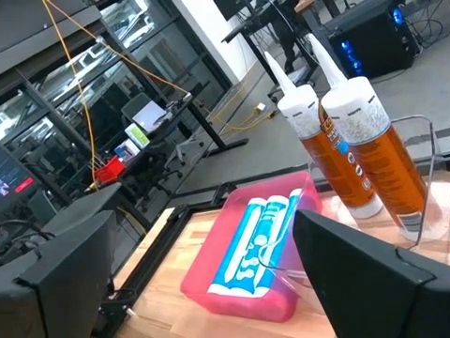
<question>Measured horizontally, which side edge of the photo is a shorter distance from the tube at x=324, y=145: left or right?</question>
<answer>right</answer>
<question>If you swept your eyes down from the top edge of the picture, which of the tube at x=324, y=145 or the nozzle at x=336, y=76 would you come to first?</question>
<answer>the nozzle</answer>
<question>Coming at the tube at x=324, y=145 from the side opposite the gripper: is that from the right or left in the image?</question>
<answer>right</answer>
